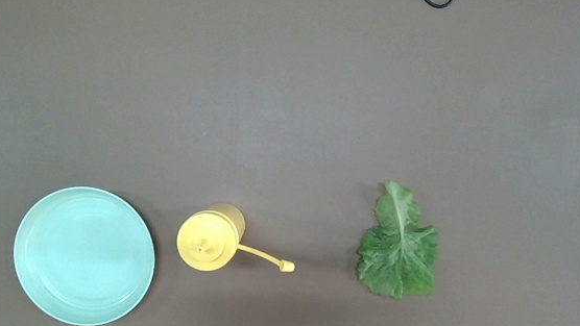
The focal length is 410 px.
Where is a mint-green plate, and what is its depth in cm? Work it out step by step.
Pixel: (83, 248)
Opposite edges: (24, 216), (143, 295)
Apparent size = √((143 - 24)² + (295 - 216)²) = 143 px
Physical size ≈ 19.9 cm
Distance from the camera = focal length · physical size / apparent size = 410 · 19.9 / 143 = 57.1 cm
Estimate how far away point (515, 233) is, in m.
0.59
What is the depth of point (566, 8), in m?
0.56
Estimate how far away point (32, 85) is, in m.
0.57
